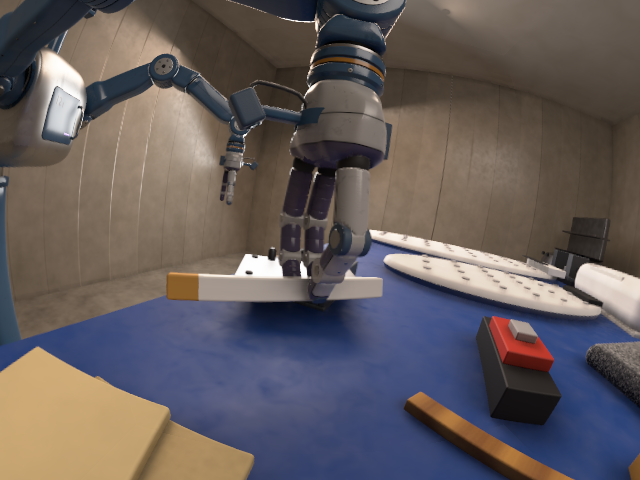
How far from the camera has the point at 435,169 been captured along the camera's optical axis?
111.05 inches

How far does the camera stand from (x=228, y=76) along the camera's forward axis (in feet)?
8.474

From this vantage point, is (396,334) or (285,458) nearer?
(285,458)

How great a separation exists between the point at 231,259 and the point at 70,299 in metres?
2.014

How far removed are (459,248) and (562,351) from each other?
961 millimetres

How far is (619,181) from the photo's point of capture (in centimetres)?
179.1

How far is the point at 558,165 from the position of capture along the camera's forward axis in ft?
7.400

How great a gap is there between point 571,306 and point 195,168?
297.4 centimetres

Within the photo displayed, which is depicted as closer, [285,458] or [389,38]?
[285,458]

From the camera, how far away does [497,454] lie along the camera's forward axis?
0.114m

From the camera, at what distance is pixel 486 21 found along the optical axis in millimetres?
1456

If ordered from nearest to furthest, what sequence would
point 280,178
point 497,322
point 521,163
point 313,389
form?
point 313,389 → point 497,322 → point 521,163 → point 280,178

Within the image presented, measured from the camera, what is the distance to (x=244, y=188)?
345.4 centimetres

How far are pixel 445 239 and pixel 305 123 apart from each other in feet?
9.975

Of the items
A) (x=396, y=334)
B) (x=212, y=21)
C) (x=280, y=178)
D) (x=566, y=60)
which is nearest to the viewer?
(x=396, y=334)

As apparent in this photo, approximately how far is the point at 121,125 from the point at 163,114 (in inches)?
17.81

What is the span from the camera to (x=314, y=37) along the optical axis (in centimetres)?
243.5

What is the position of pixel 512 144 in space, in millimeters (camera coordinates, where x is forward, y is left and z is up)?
(2455, -2212, 1098)

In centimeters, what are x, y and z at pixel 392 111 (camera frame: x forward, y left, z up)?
(291.3, -86.1, 152.6)

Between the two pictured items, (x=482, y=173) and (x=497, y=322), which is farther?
(x=482, y=173)

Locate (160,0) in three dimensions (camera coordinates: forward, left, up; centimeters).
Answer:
(141.8, 138.9, 208.5)

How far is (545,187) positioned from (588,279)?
256.4 cm

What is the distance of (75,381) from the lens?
0.276ft
